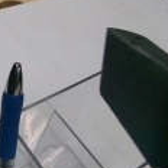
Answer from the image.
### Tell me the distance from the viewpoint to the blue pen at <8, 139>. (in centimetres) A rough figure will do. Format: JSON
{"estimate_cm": 17}

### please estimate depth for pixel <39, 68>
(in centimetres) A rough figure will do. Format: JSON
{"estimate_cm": 35}

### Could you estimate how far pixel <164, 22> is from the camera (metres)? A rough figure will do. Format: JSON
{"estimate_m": 0.49}

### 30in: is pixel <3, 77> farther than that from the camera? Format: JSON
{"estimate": false}

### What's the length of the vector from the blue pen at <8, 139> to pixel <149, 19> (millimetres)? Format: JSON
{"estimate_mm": 364}

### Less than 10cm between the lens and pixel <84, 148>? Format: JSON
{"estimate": false}

